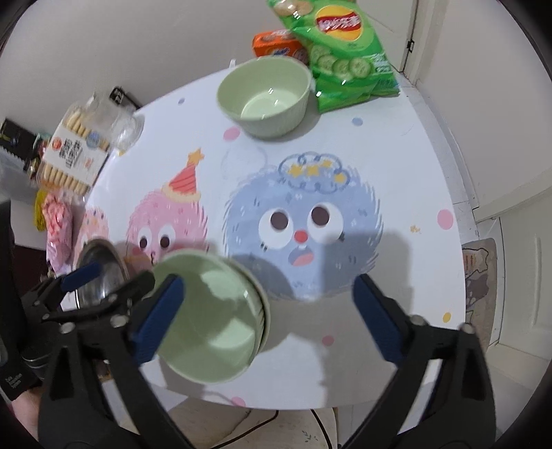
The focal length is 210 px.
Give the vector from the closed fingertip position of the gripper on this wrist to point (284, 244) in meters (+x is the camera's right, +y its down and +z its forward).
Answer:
(0.018, -0.007, 0.102)

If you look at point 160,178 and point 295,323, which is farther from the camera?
point 160,178

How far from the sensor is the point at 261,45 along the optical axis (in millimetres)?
247

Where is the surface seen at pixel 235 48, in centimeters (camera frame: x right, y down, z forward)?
(-14.2, -76.5, 73.3)

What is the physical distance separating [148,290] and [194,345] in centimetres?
9.0

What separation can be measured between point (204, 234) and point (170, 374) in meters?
0.224

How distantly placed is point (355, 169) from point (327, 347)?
0.668 ft

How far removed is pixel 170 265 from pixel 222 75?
34.3 centimetres

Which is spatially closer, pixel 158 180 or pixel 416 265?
pixel 416 265

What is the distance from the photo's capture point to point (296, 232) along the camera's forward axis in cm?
23.0

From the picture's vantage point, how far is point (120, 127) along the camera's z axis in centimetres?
30.2

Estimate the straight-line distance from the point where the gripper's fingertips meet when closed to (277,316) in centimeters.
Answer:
11.3

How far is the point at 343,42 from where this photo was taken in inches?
7.17

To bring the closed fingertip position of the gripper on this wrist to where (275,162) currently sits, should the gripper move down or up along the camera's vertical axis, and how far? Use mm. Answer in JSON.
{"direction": "up", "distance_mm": 104}

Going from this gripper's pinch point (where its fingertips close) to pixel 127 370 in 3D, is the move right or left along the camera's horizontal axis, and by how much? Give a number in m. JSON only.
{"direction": "left", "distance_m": 0.042}

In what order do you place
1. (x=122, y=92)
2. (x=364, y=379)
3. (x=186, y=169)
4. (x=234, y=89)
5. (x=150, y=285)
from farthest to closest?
(x=122, y=92)
(x=186, y=169)
(x=234, y=89)
(x=364, y=379)
(x=150, y=285)

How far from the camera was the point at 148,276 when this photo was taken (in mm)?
137

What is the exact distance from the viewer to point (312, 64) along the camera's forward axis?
0.212 meters

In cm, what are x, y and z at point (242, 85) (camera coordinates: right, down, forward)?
(-3.4, -18.4, 25.6)

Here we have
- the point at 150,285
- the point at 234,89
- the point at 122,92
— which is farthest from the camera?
the point at 122,92

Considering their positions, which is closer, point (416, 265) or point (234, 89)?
point (416, 265)

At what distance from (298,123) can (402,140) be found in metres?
0.140

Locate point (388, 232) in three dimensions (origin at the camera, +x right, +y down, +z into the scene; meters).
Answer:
(0.133, 0.017, 0.204)

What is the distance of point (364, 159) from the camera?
0.228m

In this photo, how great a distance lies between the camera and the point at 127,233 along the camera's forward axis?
0.973 feet

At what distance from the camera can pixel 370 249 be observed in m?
0.206

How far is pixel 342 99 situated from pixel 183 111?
0.267m
